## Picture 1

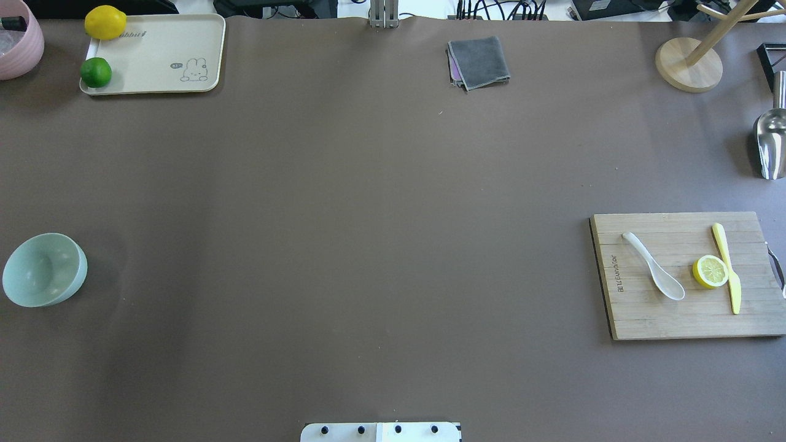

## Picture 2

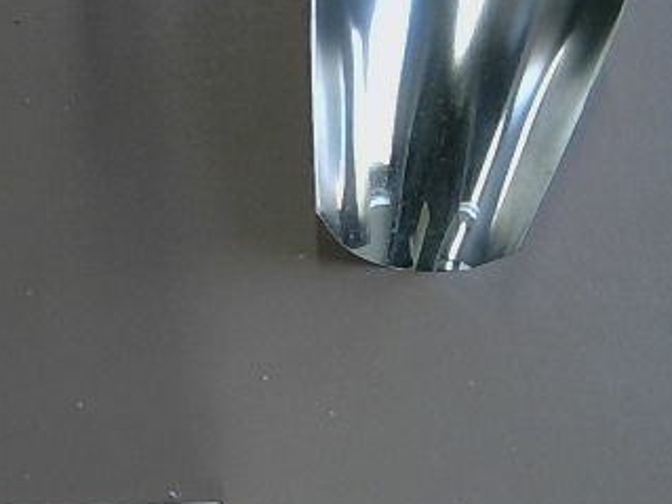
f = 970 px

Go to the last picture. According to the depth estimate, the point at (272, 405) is 34 centimeters from the camera.
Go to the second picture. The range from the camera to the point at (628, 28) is 35 centimeters.
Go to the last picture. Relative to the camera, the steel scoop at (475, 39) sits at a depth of 33 centimeters.
